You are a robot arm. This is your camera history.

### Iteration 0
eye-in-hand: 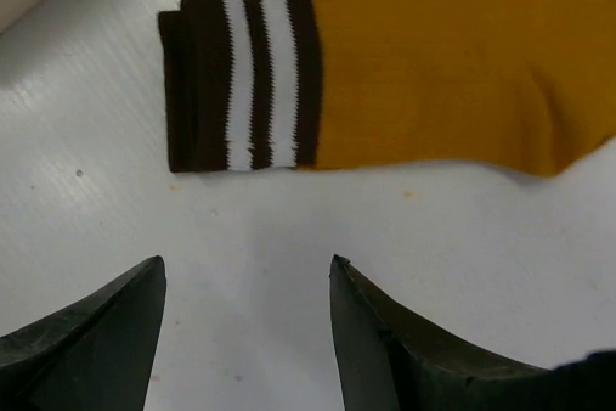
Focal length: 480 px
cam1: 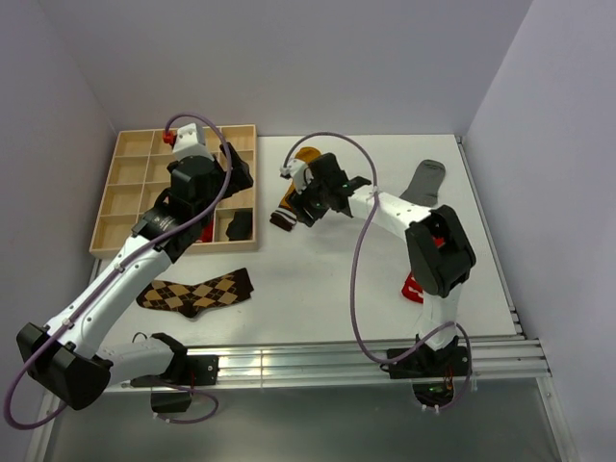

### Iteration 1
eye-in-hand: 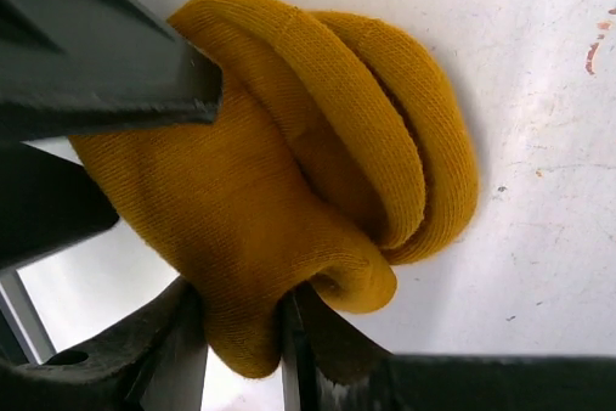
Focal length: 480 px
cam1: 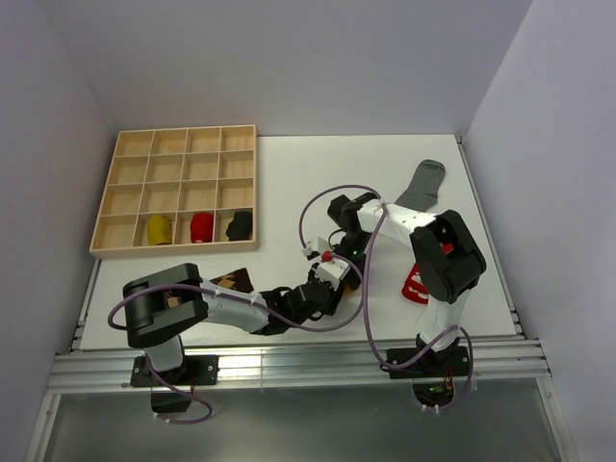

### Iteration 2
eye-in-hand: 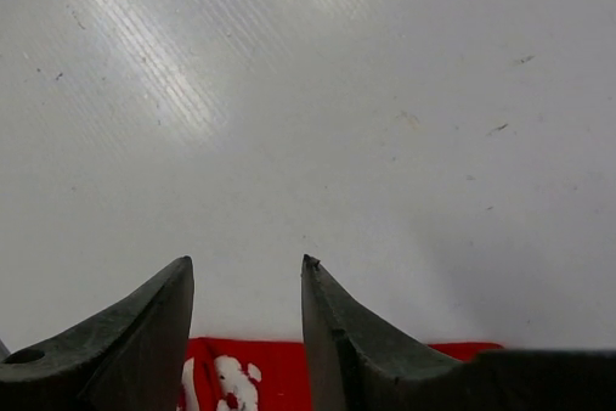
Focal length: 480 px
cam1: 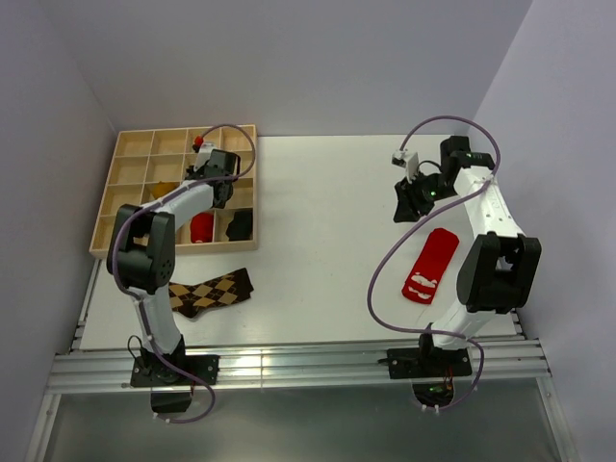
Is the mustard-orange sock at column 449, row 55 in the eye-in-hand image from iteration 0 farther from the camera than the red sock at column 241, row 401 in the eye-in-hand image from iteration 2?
Nope.
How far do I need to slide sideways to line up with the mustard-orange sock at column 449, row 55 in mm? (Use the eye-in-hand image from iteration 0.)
Right: 84 mm.
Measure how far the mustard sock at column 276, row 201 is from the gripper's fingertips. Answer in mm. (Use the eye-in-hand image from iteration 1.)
About 38 mm.
